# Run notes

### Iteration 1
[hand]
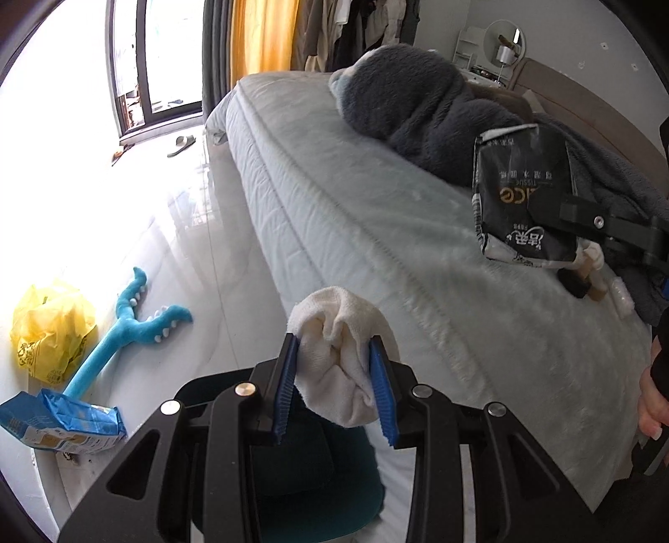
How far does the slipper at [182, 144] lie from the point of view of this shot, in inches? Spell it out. forty-seven inches

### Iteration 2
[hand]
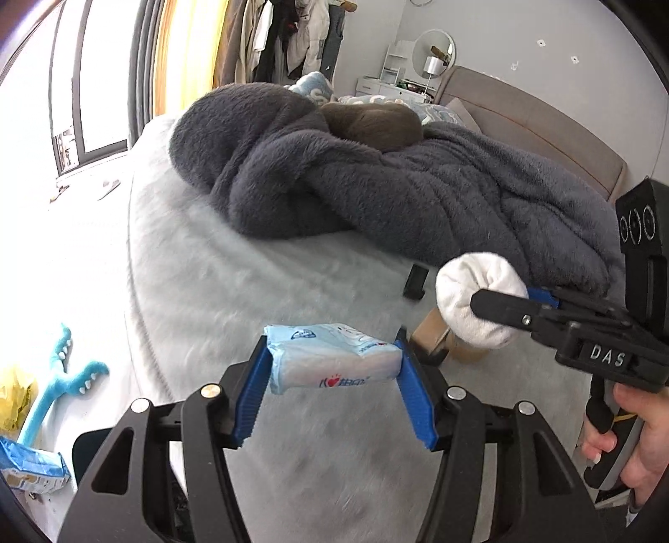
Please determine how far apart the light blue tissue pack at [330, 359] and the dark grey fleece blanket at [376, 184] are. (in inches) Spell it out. nine inches
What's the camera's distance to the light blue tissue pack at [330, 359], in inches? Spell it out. four inches
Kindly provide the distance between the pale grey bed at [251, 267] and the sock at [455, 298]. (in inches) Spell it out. seven inches
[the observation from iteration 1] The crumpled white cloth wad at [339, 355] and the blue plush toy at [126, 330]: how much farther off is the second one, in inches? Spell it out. fifteen inches
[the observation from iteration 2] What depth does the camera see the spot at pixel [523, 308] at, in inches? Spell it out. four inches
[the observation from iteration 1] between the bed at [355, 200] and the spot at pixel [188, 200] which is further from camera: the spot at pixel [188, 200]
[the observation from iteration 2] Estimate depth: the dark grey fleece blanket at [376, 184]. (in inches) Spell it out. ten inches
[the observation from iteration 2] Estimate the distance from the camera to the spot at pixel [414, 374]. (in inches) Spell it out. three inches
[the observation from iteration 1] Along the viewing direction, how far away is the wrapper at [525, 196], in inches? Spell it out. four inches
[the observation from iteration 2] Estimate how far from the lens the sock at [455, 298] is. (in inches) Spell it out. six inches
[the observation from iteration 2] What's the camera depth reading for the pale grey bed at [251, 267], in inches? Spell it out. ten inches
